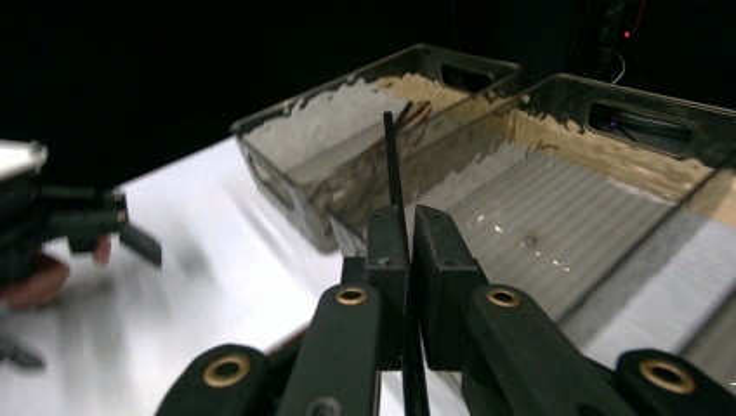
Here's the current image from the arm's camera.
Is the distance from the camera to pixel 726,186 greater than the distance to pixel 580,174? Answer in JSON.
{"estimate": false}

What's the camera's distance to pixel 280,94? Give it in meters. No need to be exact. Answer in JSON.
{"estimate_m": 1.14}

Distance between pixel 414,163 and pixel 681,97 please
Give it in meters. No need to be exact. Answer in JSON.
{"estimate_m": 1.47}

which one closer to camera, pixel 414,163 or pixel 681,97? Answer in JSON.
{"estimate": "pixel 414,163"}

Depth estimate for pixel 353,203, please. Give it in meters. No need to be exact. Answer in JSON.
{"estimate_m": 0.27}

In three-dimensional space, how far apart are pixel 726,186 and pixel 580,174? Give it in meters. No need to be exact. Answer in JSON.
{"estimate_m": 0.10}

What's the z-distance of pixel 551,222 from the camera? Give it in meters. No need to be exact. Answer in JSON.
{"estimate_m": 0.31}

